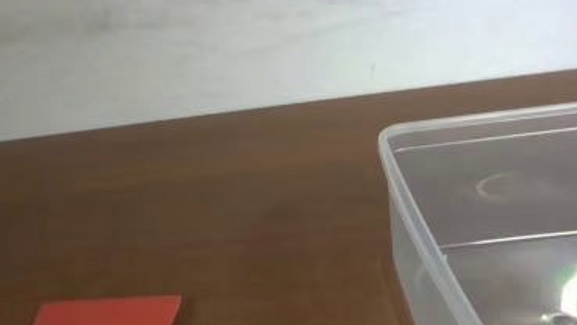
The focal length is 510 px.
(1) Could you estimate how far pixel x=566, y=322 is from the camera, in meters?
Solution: From the viewpoint of this photo, pixel x=566, y=322 is 0.303 meters away.
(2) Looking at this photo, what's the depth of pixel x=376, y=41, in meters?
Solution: The camera is separated from pixel x=376, y=41 by 0.599 meters.
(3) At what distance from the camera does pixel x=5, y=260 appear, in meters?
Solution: The distance between the lens and pixel x=5, y=260 is 0.402 meters.
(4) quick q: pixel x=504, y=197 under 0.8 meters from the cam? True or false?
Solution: True.
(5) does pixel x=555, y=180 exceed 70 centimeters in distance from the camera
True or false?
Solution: False.
